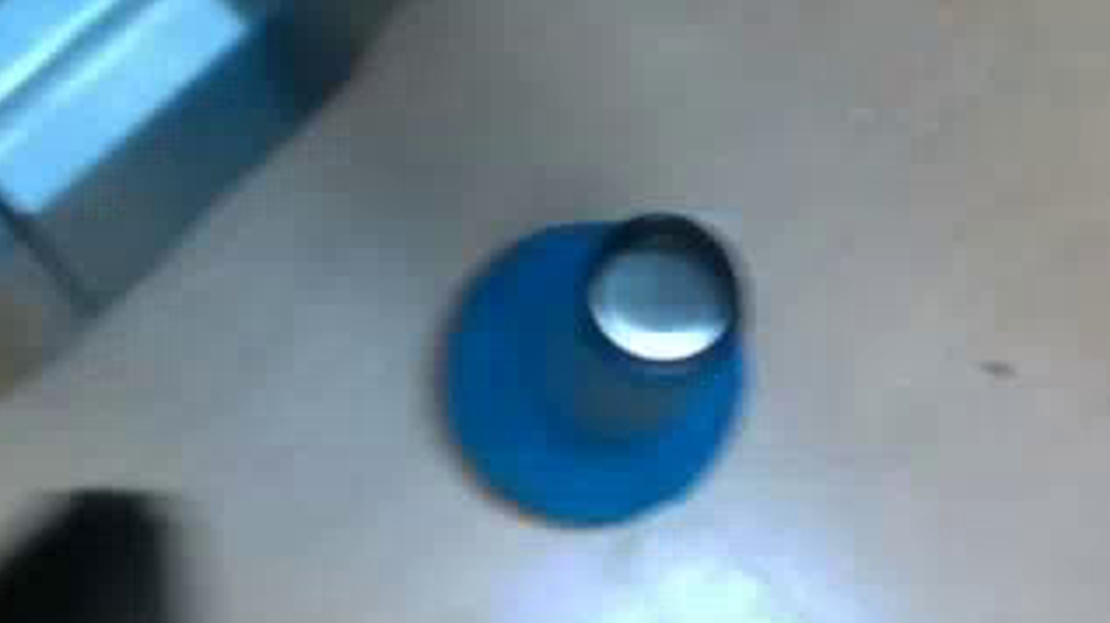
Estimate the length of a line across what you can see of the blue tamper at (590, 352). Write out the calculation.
True size ~ 5.0 cm
Edges: (590, 222), (590, 526)
Size in the image = 526 - 222 = 304 px
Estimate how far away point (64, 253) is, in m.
0.31
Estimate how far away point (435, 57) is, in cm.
37.1
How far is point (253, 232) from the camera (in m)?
0.36
